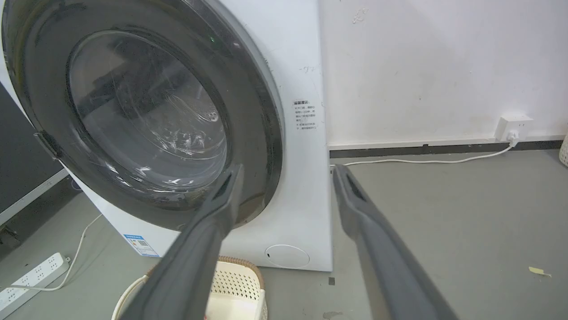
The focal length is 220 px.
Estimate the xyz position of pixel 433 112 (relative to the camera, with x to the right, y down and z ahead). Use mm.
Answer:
(557, -176, 808)

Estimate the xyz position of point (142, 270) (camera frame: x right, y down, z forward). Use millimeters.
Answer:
(-447, 351, 679)

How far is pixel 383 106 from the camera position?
82.1 cm

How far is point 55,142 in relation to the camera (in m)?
0.40

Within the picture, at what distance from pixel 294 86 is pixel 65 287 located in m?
0.97

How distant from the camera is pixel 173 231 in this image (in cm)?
56.6

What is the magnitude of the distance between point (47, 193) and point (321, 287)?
147.9 centimetres

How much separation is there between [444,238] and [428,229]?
0.04 metres

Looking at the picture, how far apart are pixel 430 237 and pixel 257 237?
1.643ft

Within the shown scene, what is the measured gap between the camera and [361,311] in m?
0.51

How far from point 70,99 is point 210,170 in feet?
0.92

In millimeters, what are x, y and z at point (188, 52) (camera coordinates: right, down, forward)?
(-121, -135, 271)

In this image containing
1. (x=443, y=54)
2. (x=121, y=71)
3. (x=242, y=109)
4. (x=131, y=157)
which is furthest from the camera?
(x=443, y=54)

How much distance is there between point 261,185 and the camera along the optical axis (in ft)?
1.17

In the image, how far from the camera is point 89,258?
0.76 m

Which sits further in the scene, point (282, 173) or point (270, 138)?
point (282, 173)

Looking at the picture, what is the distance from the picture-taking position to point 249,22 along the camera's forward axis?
0.26 meters

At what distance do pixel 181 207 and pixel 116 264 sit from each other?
0.51 metres

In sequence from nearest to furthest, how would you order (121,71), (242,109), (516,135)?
(242,109) → (121,71) → (516,135)

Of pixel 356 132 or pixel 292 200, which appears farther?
pixel 356 132

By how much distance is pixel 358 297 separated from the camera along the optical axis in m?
0.54

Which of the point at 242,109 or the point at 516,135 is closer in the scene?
the point at 242,109

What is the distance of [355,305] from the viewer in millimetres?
525
